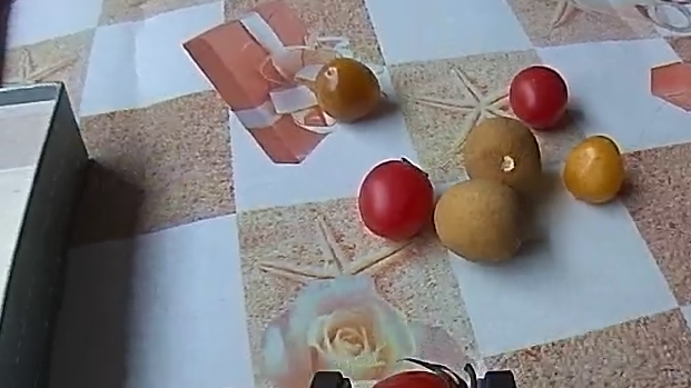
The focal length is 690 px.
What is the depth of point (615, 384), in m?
0.18
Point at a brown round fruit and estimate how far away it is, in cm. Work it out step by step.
Location: (477, 211)
Opposite edges: (434, 220), (517, 220)
Apparent size = 517 − 434 = 83 px
True size ≈ 2.4 cm
Depth = focal length × true size ÷ apparent size = 690 × 2.4 ÷ 83 = 20.0 cm
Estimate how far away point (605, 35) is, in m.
0.29
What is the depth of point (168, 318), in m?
0.19
